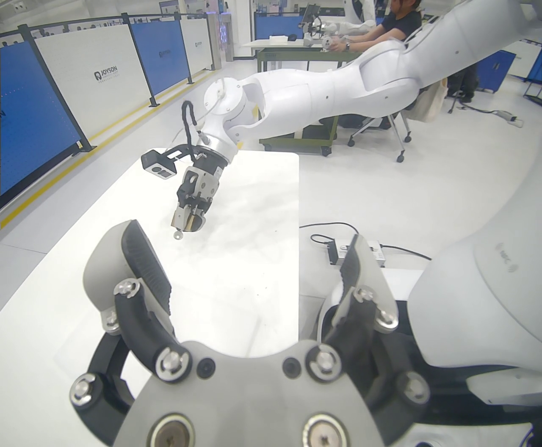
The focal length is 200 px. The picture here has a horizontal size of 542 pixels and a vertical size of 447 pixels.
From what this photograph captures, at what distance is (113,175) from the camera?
1.76 metres

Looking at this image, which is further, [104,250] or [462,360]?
[462,360]

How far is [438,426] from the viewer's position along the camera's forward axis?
387mm

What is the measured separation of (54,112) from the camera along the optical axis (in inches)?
65.77

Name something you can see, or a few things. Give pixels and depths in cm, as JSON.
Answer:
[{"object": "key", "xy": [178, 234], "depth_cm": 39.0}, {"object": "padlock", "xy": [189, 220], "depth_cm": 38.2}]

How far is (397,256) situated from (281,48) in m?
1.72

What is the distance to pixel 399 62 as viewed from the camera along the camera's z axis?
31.0 centimetres

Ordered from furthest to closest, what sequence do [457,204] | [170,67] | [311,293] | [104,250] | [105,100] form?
[170,67], [105,100], [457,204], [311,293], [104,250]

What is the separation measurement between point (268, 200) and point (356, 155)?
1705mm

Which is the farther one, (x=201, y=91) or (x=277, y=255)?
(x=201, y=91)

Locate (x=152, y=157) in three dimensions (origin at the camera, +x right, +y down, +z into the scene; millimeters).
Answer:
(-194, -128, 375)

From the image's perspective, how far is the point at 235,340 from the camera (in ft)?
1.07

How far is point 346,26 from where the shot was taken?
62.76 inches

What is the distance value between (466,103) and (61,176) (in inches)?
212.77

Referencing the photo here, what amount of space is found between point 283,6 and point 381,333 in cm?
604.2

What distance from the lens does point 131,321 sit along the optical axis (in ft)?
0.24

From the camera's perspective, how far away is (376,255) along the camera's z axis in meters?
1.05

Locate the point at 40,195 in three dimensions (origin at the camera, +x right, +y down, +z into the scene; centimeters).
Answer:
(-180.0, -24.9, 157.1)
